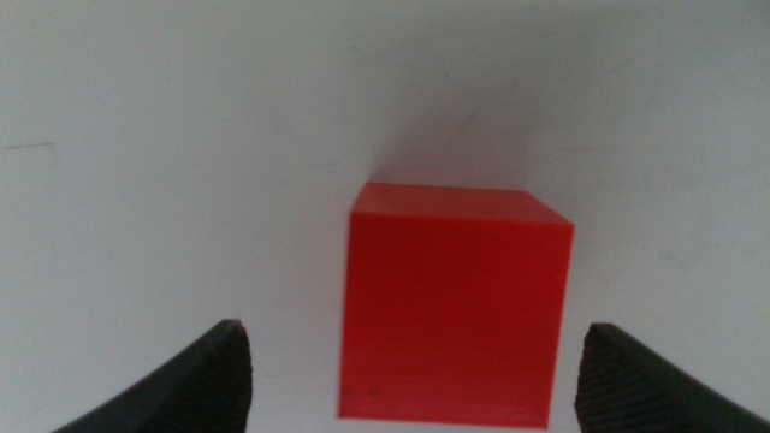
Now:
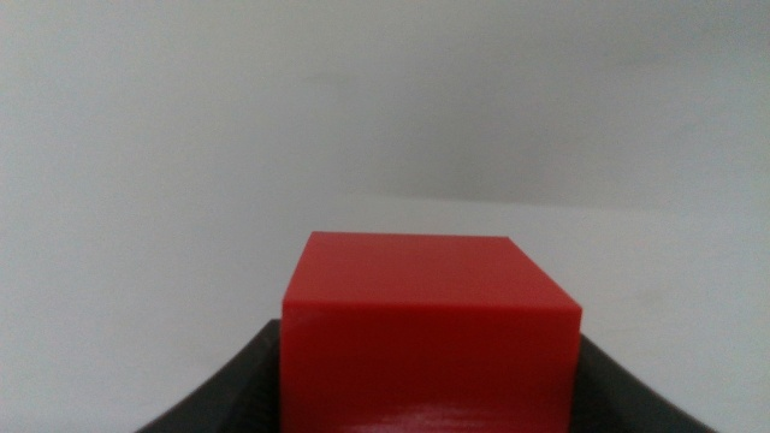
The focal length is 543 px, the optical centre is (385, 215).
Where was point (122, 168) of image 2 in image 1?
out of view
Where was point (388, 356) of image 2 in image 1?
moved
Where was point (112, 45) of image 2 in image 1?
out of view
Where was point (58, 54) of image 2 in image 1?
out of view
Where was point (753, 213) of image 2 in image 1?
hidden
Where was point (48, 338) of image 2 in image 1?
out of view
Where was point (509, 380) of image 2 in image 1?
moved
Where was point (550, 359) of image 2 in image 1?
on the gripper
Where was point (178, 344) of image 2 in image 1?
out of view
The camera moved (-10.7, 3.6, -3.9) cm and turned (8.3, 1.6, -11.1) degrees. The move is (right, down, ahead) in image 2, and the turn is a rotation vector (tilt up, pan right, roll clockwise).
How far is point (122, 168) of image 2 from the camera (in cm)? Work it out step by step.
In image 1: out of view, so can't triangulate
Depth by eye: about 20.1 cm
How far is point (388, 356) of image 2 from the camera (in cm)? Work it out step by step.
In image 1: it moved, so can't triangulate
Depth by eye: about 9.9 cm
